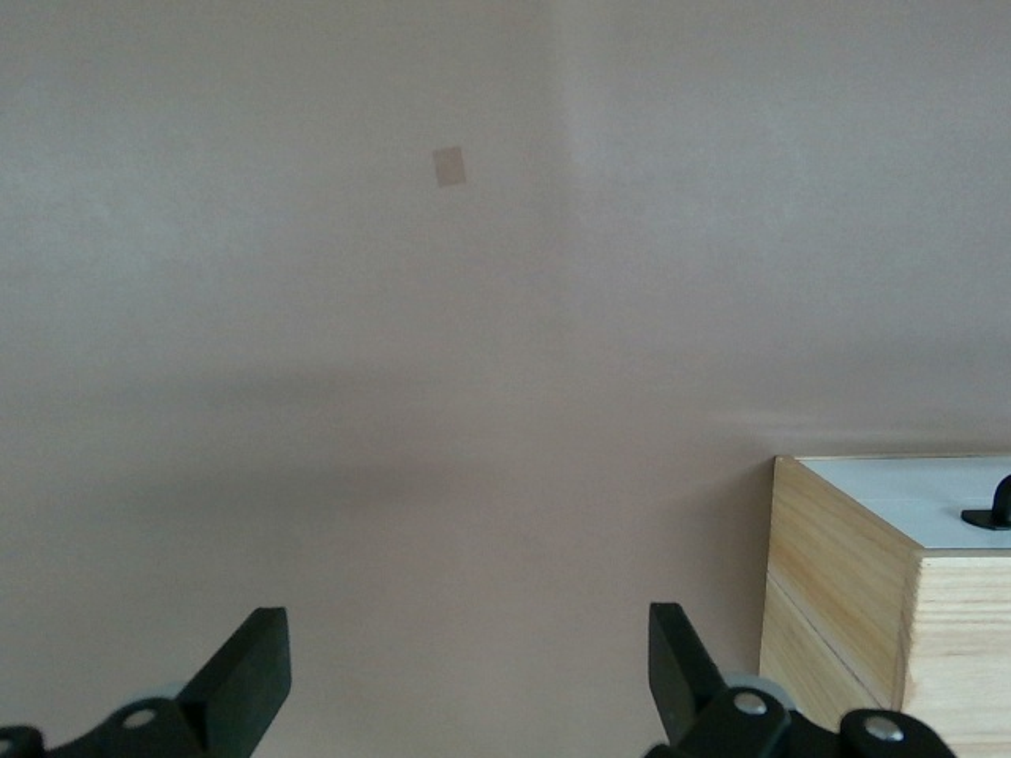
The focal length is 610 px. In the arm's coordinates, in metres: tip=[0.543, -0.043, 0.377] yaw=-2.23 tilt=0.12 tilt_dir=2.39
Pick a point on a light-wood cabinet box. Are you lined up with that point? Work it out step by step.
Light-wood cabinet box: at (890, 592)
Spot straight below the gripper: (503, 368)
Error right in the picture ≈ 0.251 m
Error up in the picture ≈ -0.121 m
Picture right, in the arm's axes = (cos(yaw), sin(yaw)) = (cos(-2.23), sin(-2.23)) = (-0.612, -0.790)
Picture up, in the arm's axes = (-sin(yaw), cos(yaw)) = (0.790, -0.612)
Move = error right × picture right + error up × picture up = 0.251 × (-0.612, -0.790) + (-0.121) × (0.790, -0.612) = (-0.249, -0.124) m
Goal = tip + move = (0.543, -0.043) + (-0.249, -0.124) = (0.294, -0.167) m
Distance to move = √((-0.249)² + (-0.124)²) = 0.278 m
Lined up (within 0.02 m)? 0.278 ≥ 0.02, so no
